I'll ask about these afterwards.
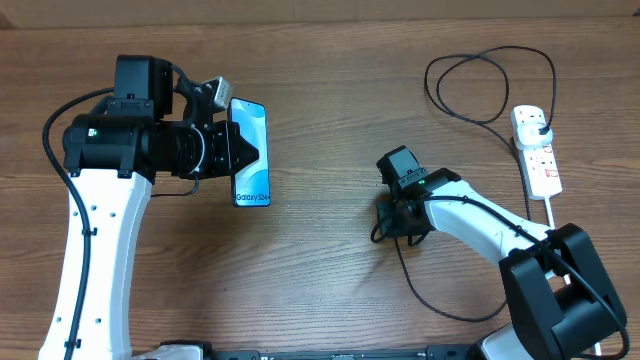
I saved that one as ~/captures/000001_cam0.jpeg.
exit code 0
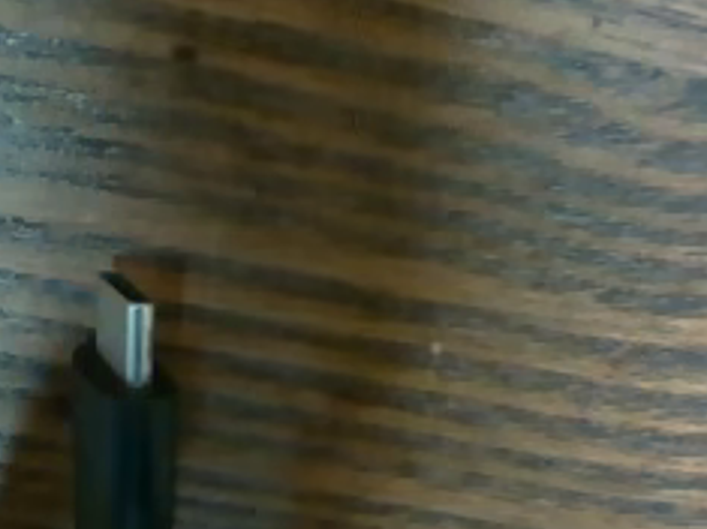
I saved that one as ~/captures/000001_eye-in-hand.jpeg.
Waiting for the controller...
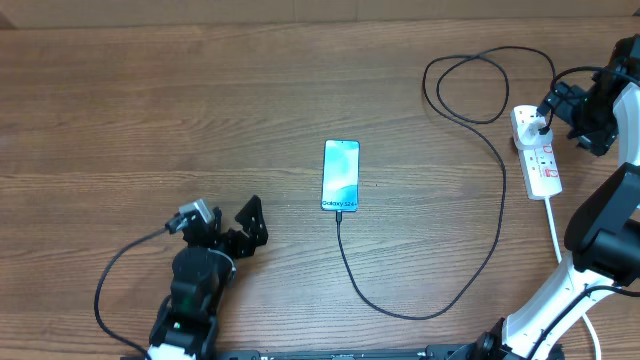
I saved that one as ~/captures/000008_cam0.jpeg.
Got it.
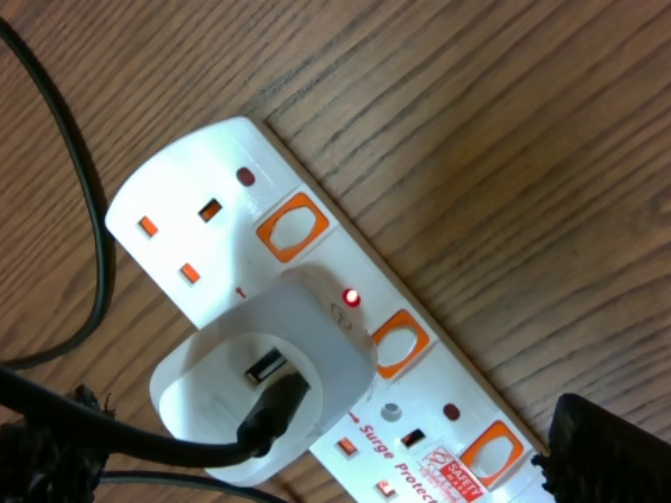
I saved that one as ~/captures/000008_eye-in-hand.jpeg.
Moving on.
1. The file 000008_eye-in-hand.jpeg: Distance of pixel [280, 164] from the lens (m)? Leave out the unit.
0.157
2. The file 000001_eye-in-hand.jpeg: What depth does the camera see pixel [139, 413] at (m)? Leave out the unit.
0.086
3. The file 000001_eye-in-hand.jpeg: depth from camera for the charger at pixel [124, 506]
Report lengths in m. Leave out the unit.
0.089
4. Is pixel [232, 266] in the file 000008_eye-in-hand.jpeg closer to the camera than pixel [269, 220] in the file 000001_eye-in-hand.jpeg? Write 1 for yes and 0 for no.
0
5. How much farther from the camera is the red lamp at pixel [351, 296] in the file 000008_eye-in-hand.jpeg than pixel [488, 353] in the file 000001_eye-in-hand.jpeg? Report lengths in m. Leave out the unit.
0.064
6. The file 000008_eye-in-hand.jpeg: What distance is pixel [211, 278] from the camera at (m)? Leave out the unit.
0.163
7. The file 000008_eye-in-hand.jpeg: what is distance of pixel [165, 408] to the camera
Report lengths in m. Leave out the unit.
0.138
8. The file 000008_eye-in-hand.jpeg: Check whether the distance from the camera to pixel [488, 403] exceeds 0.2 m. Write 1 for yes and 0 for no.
0
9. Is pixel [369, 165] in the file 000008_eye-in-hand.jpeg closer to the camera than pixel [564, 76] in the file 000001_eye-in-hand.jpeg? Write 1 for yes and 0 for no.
0
